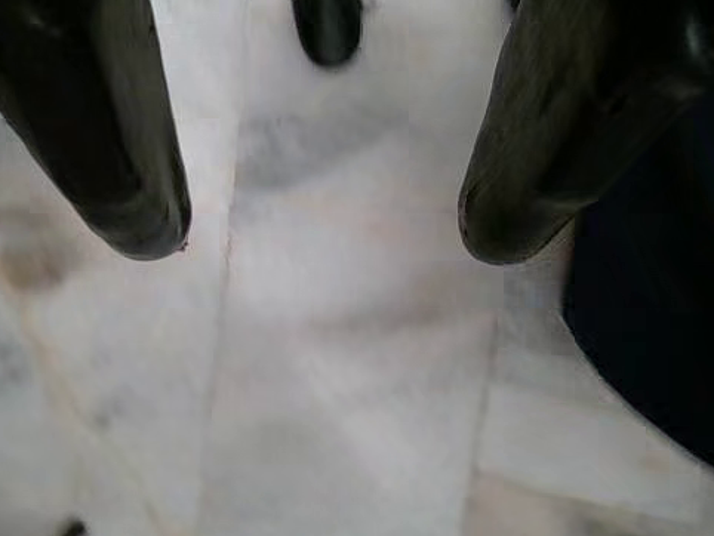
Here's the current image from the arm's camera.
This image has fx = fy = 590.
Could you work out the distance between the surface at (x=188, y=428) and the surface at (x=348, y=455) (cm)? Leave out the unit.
18.4
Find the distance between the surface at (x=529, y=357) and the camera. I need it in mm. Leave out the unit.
666
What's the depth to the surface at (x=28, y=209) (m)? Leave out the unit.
0.612
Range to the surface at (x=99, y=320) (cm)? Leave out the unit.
63.2
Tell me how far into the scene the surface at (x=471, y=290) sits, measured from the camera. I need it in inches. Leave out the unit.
25.9
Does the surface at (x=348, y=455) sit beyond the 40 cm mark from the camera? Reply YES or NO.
YES
